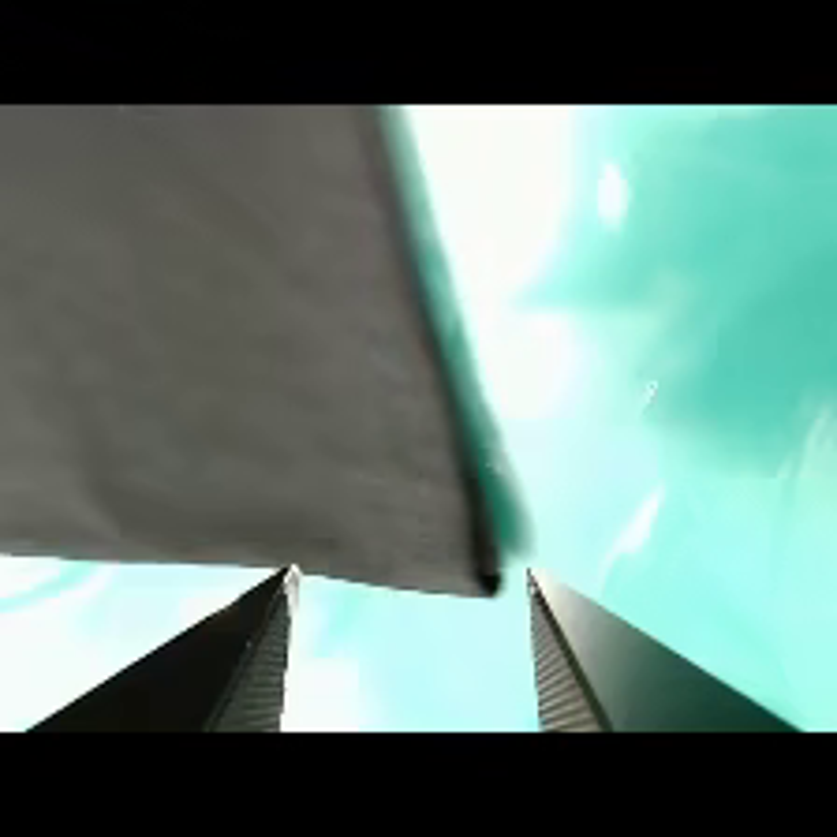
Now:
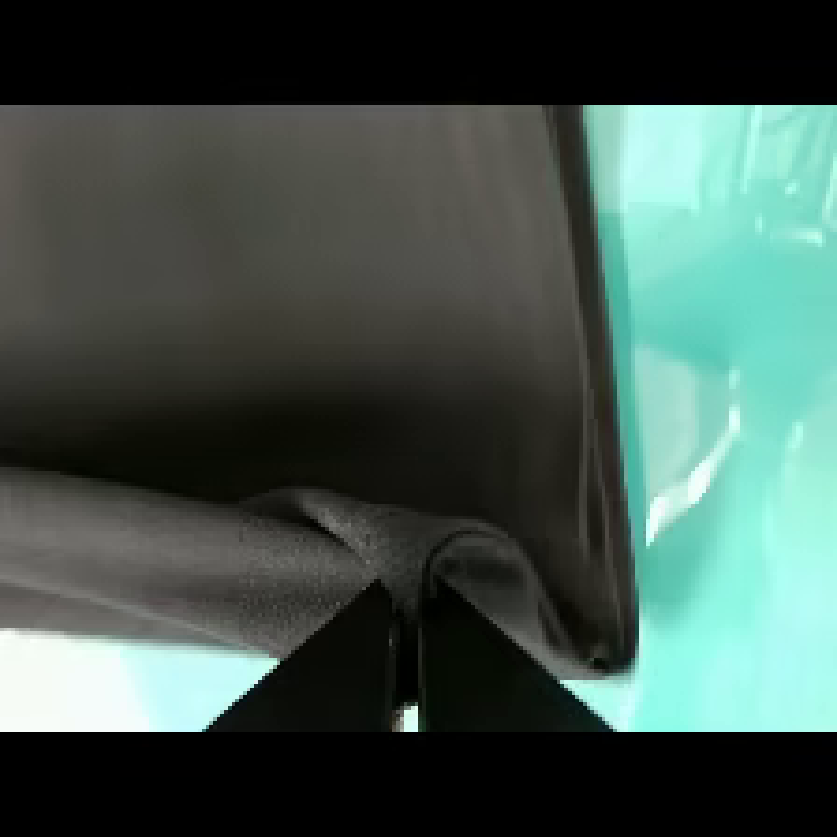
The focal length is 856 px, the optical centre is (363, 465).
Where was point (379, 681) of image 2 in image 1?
on the gripper
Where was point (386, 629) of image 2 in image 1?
on the gripper
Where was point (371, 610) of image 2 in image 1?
on the gripper
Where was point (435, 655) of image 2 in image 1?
on the gripper
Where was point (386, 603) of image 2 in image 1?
on the gripper
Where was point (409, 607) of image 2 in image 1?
on the gripper
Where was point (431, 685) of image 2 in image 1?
on the gripper
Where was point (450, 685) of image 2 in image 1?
on the gripper
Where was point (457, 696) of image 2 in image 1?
on the gripper
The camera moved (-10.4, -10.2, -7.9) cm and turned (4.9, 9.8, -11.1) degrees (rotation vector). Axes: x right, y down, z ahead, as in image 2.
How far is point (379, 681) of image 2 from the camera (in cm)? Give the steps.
Same point in image 1: it moves with the camera, so can't triangulate
Depth by eye ≈ 11.9 cm
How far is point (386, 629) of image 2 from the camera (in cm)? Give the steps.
Same point in image 1: it moves with the camera, so can't triangulate
Depth by eye ≈ 13.5 cm
